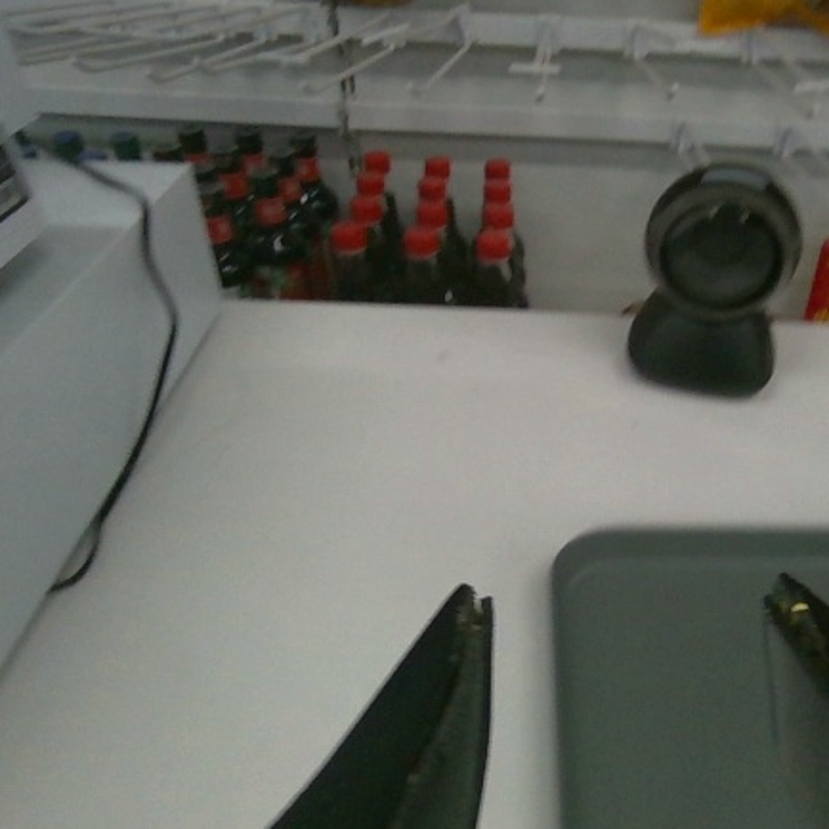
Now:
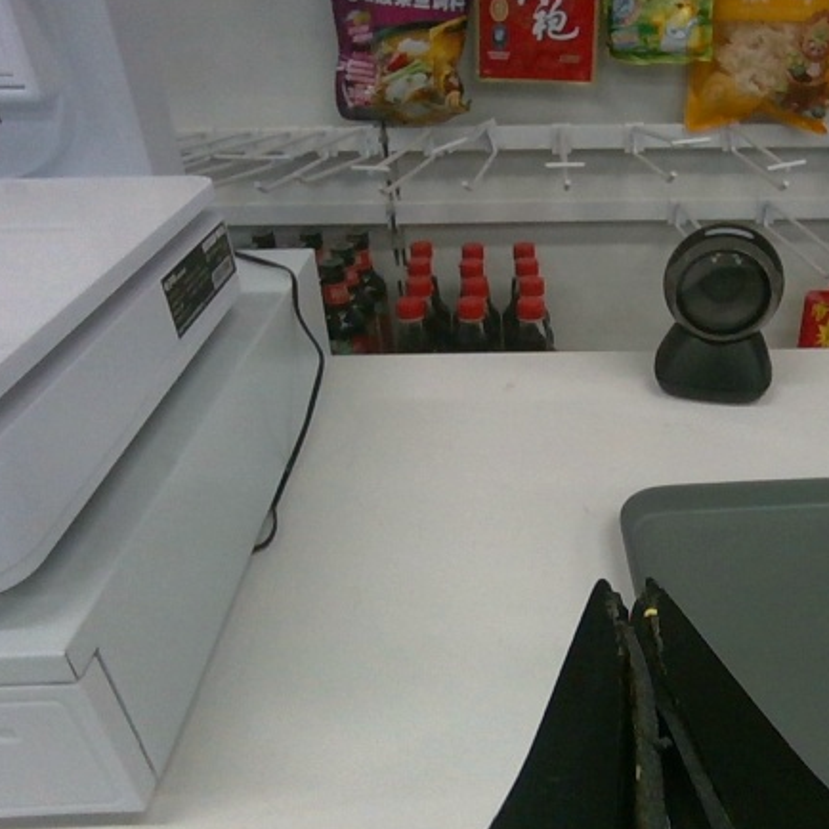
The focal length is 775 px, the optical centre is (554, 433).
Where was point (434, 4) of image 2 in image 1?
out of view
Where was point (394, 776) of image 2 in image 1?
out of view
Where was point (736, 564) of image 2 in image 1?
[700, 649]
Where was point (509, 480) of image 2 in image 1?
[418, 495]
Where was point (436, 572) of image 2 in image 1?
[296, 635]
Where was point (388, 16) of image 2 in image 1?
out of view
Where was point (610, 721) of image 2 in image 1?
on the gripper
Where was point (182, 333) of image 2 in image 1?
out of view
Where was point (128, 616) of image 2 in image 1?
out of view
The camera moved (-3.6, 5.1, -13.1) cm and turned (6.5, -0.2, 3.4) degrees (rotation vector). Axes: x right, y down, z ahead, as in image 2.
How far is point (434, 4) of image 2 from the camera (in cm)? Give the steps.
In image 1: out of view, so can't triangulate
Depth by eye ≈ 88.3 cm
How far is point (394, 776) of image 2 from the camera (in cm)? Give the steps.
In image 1: out of view, so can't triangulate
Depth by eye ≈ 34.4 cm
